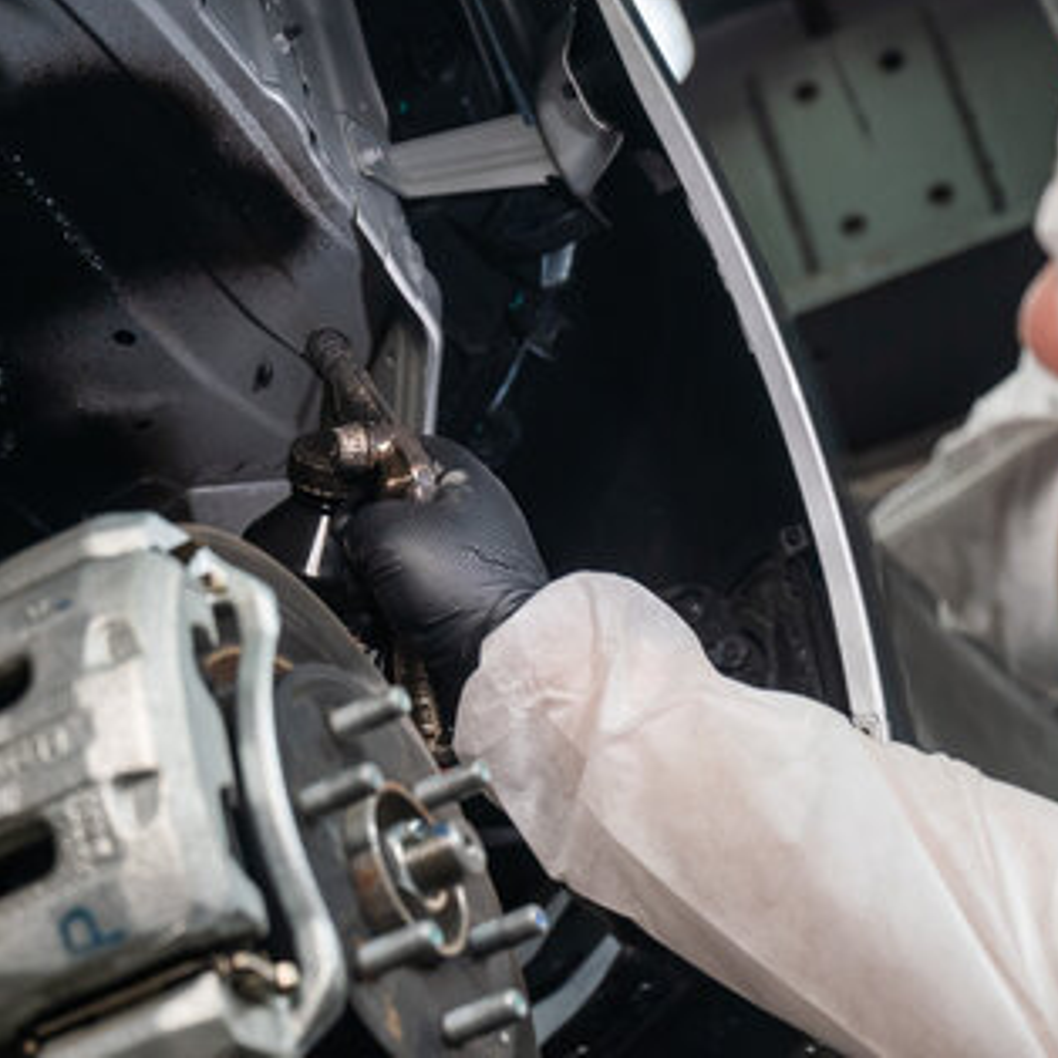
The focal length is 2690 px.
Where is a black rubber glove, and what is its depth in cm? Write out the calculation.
Location: (446, 567)
Edge pixels: (446, 719), (449, 443)
Size in the image = √((449 − 446)² + (719 − 443)²) = 276 px
Actual size ≈ 15.1 cm
Depth = focal length × actual size / size in the image = 2690 × 15.1 / 276 = 147.2 cm
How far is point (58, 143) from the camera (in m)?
1.453
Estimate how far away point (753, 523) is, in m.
1.619
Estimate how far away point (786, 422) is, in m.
1.543
